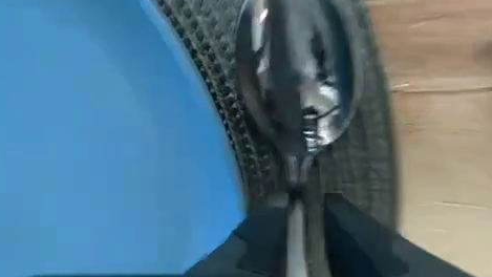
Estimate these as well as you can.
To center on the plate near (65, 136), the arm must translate left.
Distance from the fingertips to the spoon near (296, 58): 0.048 m.
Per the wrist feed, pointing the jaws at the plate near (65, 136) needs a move up.
